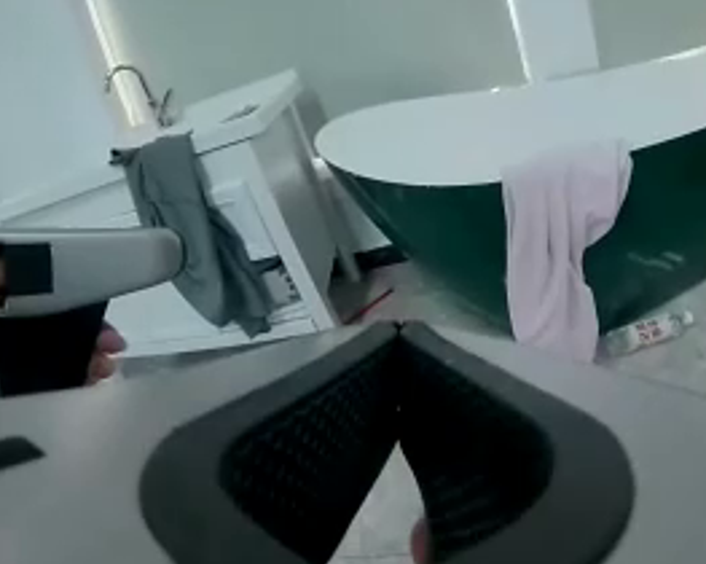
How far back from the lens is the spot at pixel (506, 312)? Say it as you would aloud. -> Eighty-six centimetres
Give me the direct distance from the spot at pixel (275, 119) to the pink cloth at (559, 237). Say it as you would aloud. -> Seventy-nine centimetres
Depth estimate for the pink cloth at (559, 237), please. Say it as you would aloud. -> Sixty-three centimetres
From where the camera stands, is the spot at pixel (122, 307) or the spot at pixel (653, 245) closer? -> The spot at pixel (653, 245)
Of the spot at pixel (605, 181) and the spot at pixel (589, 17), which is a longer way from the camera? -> The spot at pixel (589, 17)
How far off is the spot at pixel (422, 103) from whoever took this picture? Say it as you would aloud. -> One hundred thirteen centimetres
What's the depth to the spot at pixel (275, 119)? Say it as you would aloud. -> One hundred four centimetres
